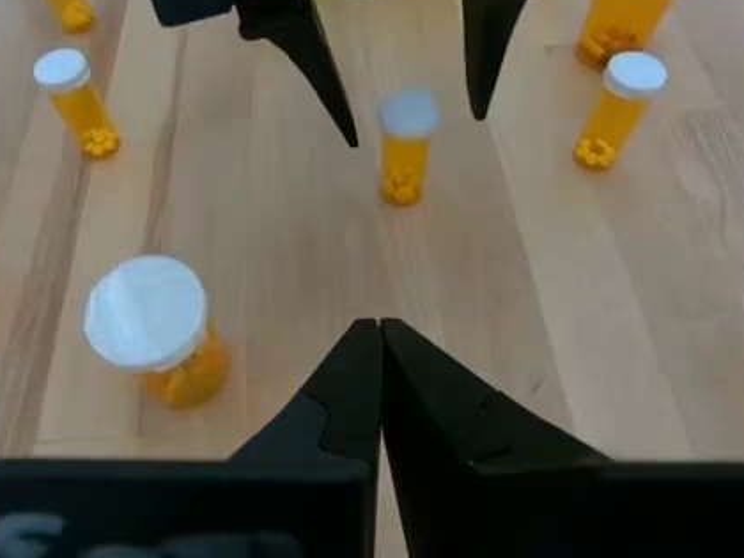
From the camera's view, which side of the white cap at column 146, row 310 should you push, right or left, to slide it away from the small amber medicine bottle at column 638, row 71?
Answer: right
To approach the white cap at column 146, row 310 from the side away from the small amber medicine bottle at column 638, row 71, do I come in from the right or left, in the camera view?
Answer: left
